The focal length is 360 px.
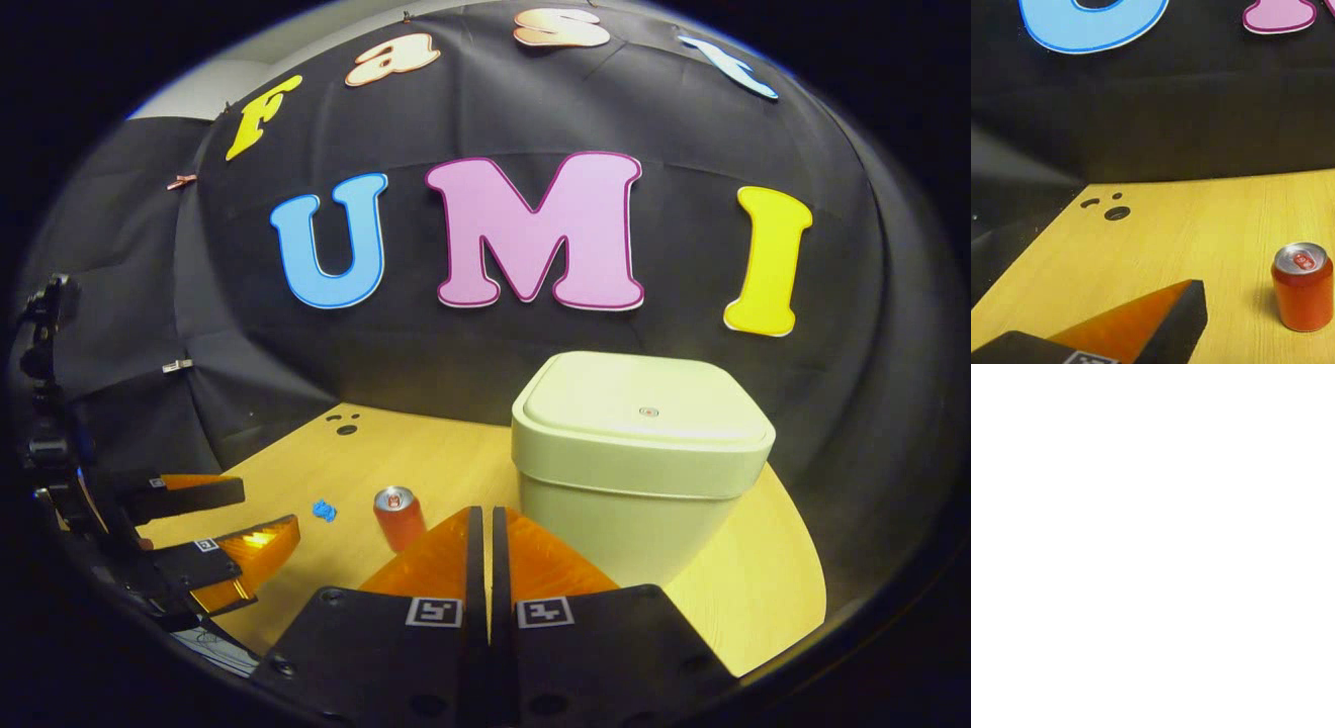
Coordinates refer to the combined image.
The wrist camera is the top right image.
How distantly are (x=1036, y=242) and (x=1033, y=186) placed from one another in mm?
210

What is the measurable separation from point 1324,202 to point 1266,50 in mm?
316

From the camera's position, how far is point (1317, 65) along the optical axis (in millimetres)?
498

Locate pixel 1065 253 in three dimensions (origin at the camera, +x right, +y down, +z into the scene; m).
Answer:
(-0.162, 0.144, 0.605)

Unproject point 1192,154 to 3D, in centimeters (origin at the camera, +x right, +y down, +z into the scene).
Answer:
(7.8, -6.2, 69.6)

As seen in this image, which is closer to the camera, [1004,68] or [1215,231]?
[1215,231]

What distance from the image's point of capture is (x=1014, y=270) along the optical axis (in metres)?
0.584

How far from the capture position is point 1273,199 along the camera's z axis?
2.013ft

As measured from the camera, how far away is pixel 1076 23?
1.819ft

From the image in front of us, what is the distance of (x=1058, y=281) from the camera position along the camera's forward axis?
0.535m

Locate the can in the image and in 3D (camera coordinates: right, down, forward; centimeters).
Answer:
(1303, 287), at (13.1, 11.7, 29.3)

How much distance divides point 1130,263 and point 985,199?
1.539ft

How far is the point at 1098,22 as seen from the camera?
54.5 centimetres

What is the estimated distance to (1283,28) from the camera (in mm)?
471

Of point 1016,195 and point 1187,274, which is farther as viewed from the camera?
point 1016,195

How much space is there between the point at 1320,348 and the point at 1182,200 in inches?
17.01

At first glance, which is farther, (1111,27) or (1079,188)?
(1079,188)

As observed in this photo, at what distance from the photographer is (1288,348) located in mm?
326
